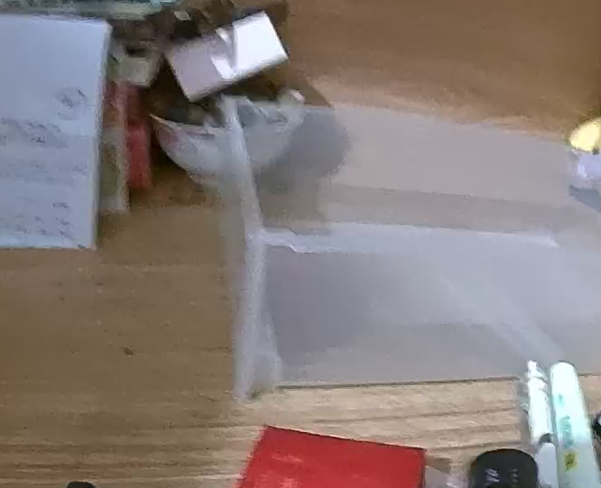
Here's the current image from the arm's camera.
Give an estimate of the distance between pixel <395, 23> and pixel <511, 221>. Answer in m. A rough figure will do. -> About 0.19m.
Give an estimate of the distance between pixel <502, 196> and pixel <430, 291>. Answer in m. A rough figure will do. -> About 0.20m.
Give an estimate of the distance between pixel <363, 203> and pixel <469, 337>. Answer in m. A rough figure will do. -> About 0.15m.
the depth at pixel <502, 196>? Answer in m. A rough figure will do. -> About 0.38m.
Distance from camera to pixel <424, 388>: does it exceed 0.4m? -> No.
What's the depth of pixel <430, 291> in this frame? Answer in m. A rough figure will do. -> I'd estimate 0.21m.
